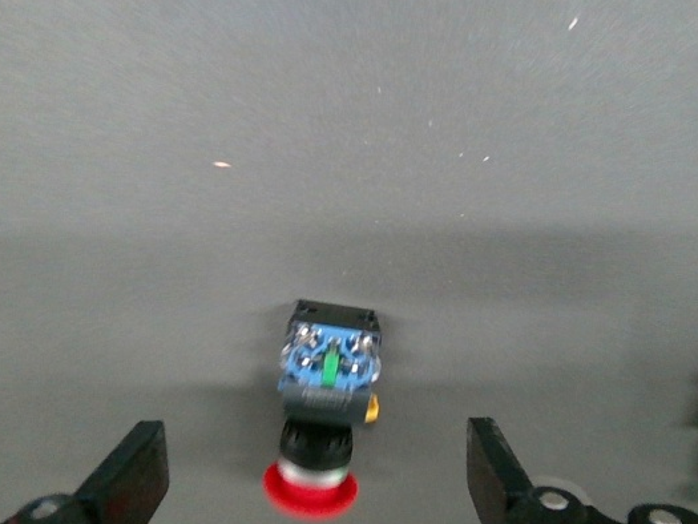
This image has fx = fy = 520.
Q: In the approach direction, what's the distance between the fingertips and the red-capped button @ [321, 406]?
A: About 2.4 centimeters.
